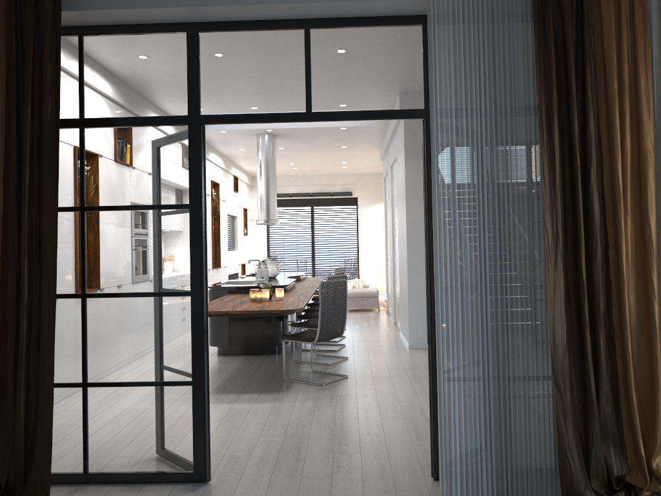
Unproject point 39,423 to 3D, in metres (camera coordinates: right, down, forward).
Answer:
(-1.49, 0.97, 2.93)

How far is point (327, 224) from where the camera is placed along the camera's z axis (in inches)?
634

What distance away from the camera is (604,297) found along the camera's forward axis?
2964mm

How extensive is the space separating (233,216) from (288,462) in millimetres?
10512

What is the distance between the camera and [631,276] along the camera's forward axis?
9.78ft

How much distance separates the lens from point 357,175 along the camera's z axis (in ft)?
52.0

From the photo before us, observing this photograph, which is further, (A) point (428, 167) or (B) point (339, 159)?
(B) point (339, 159)

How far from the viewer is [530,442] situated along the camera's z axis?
9.96 ft

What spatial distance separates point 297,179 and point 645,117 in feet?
43.3

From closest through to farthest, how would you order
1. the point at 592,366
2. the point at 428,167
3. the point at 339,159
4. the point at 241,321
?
the point at 592,366, the point at 428,167, the point at 241,321, the point at 339,159

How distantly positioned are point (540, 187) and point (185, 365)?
224 cm

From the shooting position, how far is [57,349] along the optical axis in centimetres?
338

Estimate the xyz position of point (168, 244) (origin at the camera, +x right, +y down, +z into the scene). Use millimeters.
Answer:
(-957, 67, 3372)

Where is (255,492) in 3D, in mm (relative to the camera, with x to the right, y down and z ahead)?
(-415, 1443, 3185)

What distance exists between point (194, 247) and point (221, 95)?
2.97 ft

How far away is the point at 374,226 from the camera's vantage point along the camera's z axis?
52.1 ft

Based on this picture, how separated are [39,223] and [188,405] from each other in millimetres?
1321

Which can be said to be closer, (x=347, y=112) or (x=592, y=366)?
(x=592, y=366)

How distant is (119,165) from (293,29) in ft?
4.29

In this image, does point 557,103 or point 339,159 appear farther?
point 339,159

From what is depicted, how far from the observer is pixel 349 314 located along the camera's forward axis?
11.3 m

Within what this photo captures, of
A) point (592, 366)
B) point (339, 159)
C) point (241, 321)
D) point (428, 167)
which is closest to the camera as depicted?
point (592, 366)

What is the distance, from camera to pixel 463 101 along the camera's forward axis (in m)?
3.08
